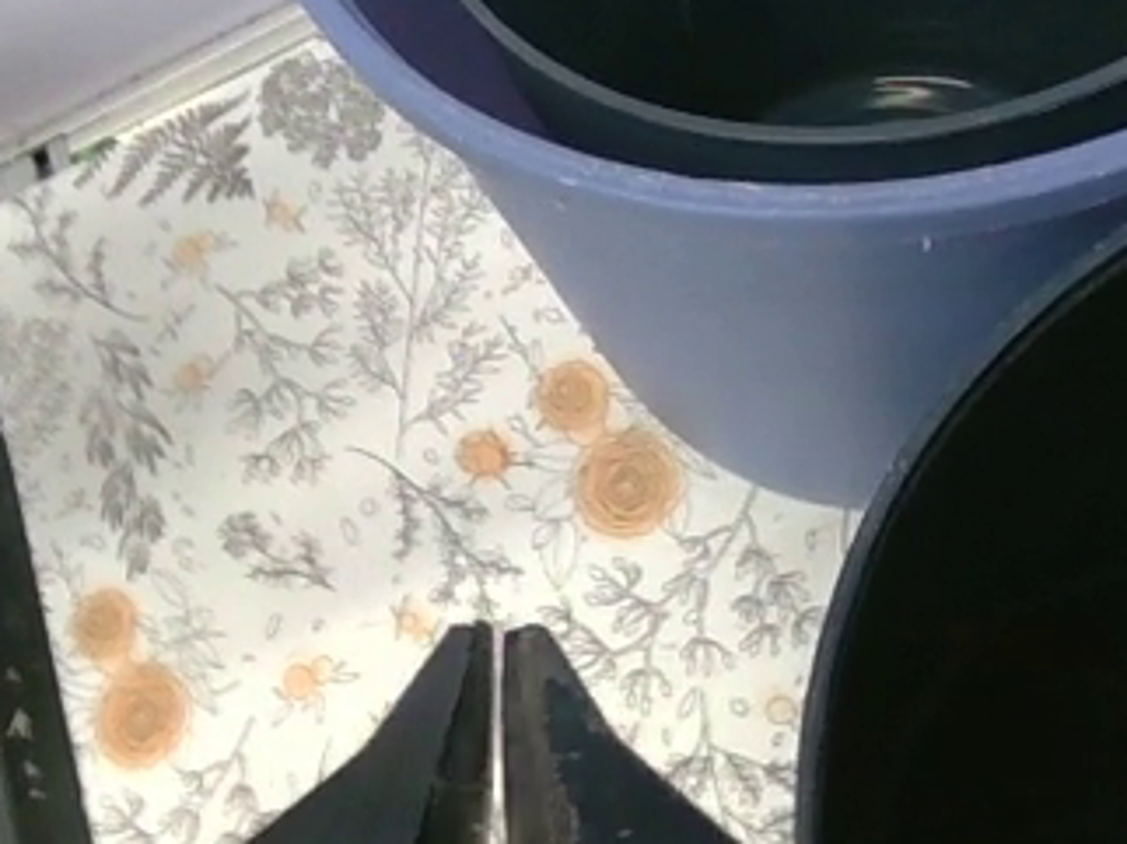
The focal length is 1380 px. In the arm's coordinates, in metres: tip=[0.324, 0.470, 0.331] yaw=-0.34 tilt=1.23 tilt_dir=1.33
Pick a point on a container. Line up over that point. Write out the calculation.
Container: pixel (792, 323)
Going straight down, the gripper lands at: (778, 842)
Error right in the image ≈ 0.028 m
Error up in the image ≈ 0.084 m
Image right, in the arm's axes = (cos(yaw), sin(yaw)) = (cos(-0.34), sin(-0.34)) = (0.943, -0.333)
Image up, in the arm's axes = (-sin(yaw), cos(yaw)) = (0.333, 0.943)
Move = error right × image right + error up × image up = 0.028 × (0.943, -0.333) + 0.084 × (0.333, 0.943) = (0.054, 0.070) m
Target = tip + move = (0.324, 0.470) + (0.054, 0.070) = (0.378, 0.540) m
Distance to move = √(0.054² + 0.070²) = 0.088 m
Lined up to begin with (within 0.02 m)? 0.088 ≥ 0.02, so no
